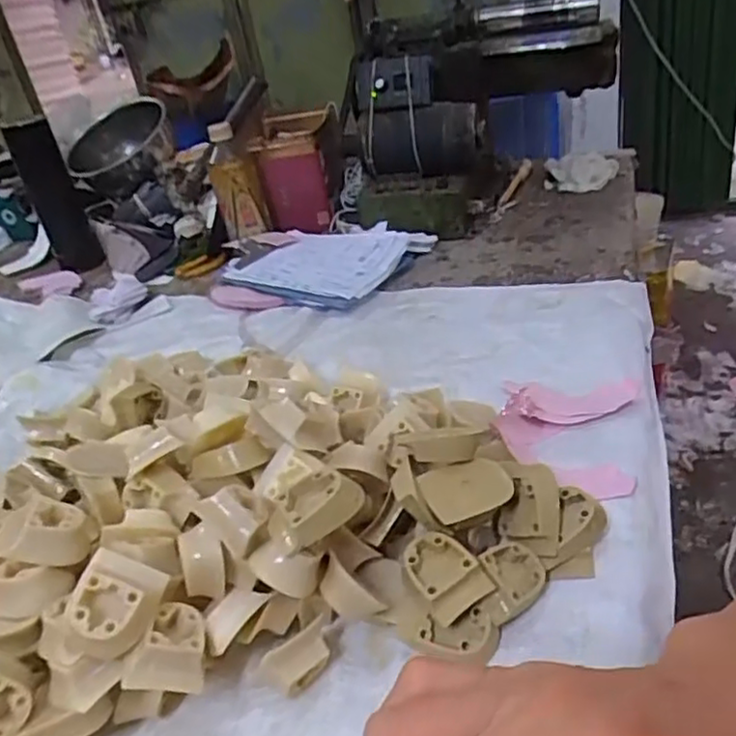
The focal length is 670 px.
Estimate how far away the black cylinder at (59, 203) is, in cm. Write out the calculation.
Edges: (21, 120), (85, 271)
True span ≈ 24.4 cm
Span in the image = √((85 - 21)² + (271 - 120)²) = 164 px
Depth = focal length · true span / span in the image = 670 · 24.4 / 164 = 99.7 cm
